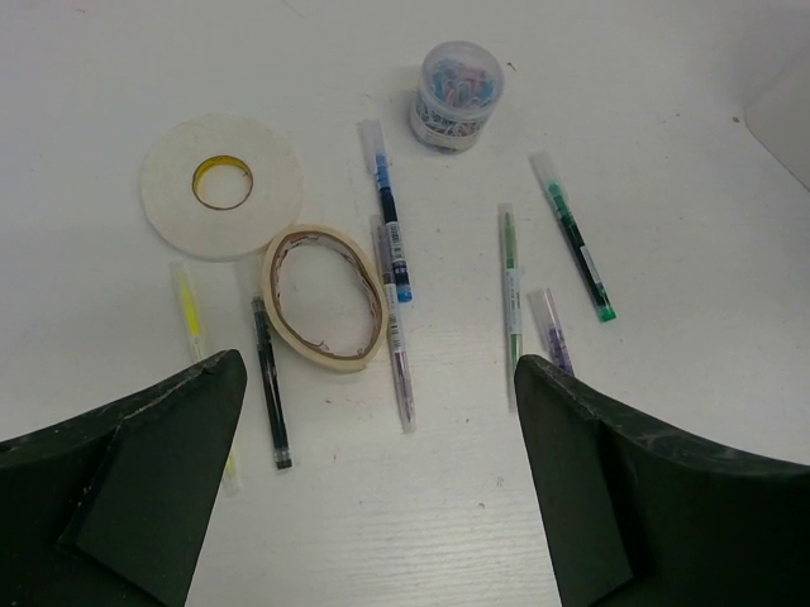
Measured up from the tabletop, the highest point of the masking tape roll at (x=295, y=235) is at 1.5 cm.
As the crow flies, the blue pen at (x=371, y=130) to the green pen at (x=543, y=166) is 13.6 cm.
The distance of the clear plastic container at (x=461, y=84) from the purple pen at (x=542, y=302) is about 16.4 cm.
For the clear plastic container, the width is 5.4 cm.
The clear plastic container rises 5.2 cm from the tabletop.
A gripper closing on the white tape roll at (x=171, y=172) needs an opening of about 10.9 cm.
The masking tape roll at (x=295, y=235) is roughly 7.9 cm across.
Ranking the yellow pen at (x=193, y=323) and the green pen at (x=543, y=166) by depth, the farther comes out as the green pen.
